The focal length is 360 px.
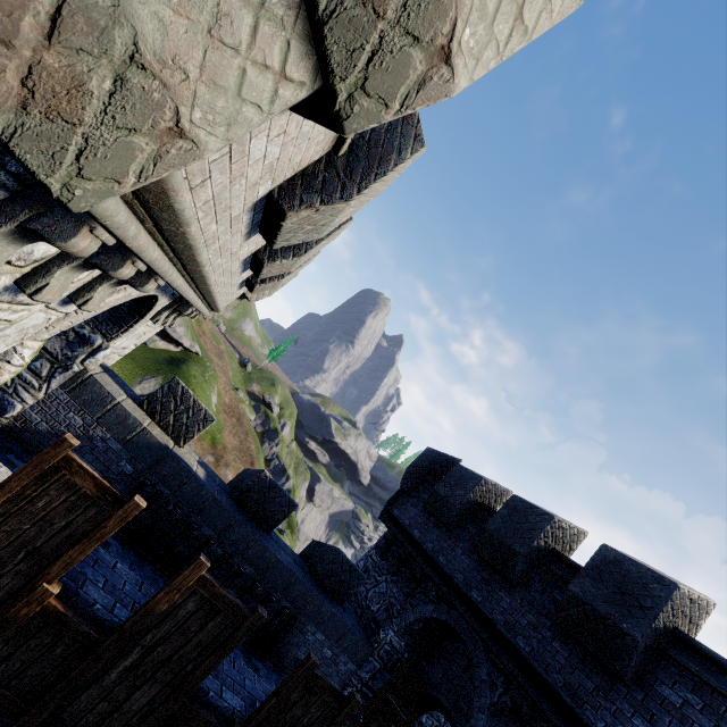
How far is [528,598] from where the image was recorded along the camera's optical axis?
311 inches

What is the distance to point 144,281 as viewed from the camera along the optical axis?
4.05 m

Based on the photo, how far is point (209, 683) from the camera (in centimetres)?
474

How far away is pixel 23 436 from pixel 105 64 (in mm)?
7959

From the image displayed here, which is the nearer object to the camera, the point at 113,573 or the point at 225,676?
the point at 113,573

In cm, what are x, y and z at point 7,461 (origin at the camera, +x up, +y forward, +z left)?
(-167, 616, 604)

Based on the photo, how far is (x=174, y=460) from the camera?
7570mm

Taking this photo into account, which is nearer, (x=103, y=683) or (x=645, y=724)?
(x=103, y=683)

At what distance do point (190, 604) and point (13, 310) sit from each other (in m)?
3.60

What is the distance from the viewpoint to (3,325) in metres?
3.46

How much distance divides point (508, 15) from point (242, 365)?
242 ft

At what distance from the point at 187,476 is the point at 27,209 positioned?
6703 mm

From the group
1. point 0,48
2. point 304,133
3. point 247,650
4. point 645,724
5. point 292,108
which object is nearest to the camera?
point 0,48

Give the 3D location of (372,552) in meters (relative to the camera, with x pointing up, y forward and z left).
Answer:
(-6.58, 12.65, -0.30)

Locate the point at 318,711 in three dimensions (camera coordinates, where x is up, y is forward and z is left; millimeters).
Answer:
(-4624, 4828, 596)

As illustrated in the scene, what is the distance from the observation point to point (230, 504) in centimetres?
823

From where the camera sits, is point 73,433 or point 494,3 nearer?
point 494,3

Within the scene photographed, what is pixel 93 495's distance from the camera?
12.5ft

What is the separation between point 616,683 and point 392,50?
897 centimetres

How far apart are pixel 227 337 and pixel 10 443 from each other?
71428 millimetres

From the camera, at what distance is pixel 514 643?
730 cm

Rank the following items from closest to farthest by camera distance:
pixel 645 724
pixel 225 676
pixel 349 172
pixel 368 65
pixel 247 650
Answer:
1. pixel 368 65
2. pixel 349 172
3. pixel 225 676
4. pixel 645 724
5. pixel 247 650

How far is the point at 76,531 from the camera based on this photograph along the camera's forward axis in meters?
3.78
